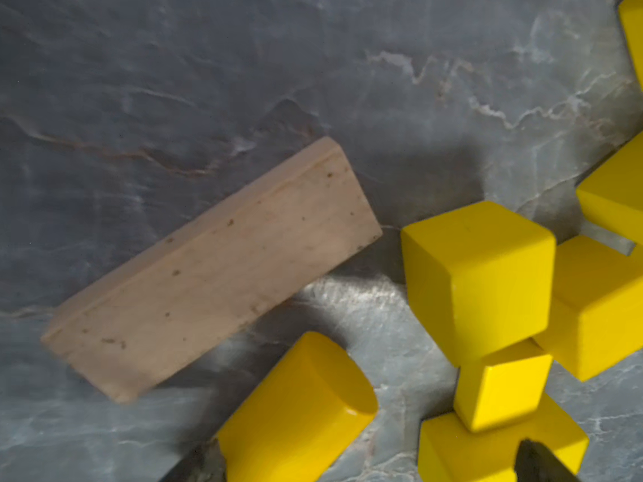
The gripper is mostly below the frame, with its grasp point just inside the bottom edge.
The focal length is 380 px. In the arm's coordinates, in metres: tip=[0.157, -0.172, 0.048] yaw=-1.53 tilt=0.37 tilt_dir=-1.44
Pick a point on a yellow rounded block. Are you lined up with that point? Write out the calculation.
Yellow rounded block: at (288, 434)
Spot straight below the gripper: (347, 436)
Error right in the picture ≈ -0.015 m
Error up in the picture ≈ 0.003 m
Picture right, in the arm's axes = (cos(yaw), sin(yaw)) = (cos(-1.53), sin(-1.53)) = (0.041, -0.999)
Picture up, in the arm's axes = (-sin(yaw), cos(yaw)) = (0.999, 0.041)
Move = error right · picture right + error up · picture up = -0.015 · (0.041, -0.999) + 0.003 · (0.999, 0.041) = (0.002, 0.015) m
Target = tip + move = (0.157, -0.172) + (0.002, 0.015) = (0.159, -0.157) m
Distance to move = √(0.002² + 0.015²) = 0.015 m
Lined up (within 0.02 m)? 0.015 < 0.02, so yes
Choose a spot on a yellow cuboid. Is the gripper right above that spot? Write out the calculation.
Yellow cuboid: at (475, 469)
Spot straight below the gripper: (347, 436)
Error right in the picture ≈ 0.047 m
Error up in the picture ≈ -0.035 m
Picture right, in the arm's axes = (cos(yaw), sin(yaw)) = (cos(-1.53), sin(-1.53)) = (0.041, -0.999)
Picture up, in the arm's axes = (-sin(yaw), cos(yaw)) = (0.999, 0.041)
Move = error right · picture right + error up · picture up = 0.047 · (0.041, -0.999) + (-0.035) · (0.999, 0.041) = (-0.033, -0.048) m
Target = tip + move = (0.157, -0.172) + (-0.033, -0.048) = (0.124, -0.220) m
Distance to move = √((-0.033)² + (-0.048)²) = 0.058 m
Lined up (within 0.02 m)? 0.058 ≥ 0.02, so no
